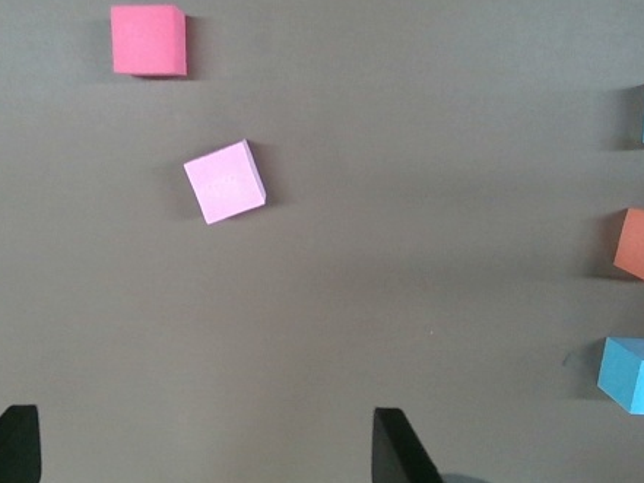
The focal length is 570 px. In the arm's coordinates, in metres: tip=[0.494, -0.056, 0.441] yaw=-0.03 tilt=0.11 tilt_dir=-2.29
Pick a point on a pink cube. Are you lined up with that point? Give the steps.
Pink cube: pixel (225, 180)
Where the gripper would land: (259, 213)
Offset right in the image: about -0.029 m
Offset up in the image: about 0.041 m
Image right, in the arm's axes = (cos(yaw), sin(yaw)) = (cos(-0.03), sin(-0.03)) = (1.000, -0.030)
Image up, in the arm's axes = (-sin(yaw), cos(yaw)) = (0.030, 1.000)
Move = offset right * image right + offset up * image up = -0.029 * (1.000, -0.030) + 0.041 * (0.030, 1.000) = (-0.028, 0.042) m
Target = tip + move = (0.494, -0.056) + (-0.028, 0.042) = (0.466, -0.014) m
Distance to move = sqrt((-0.028)^2 + 0.042^2) = 0.050 m
Lined up (within 0.02 m)? 0.050 >= 0.02, so no
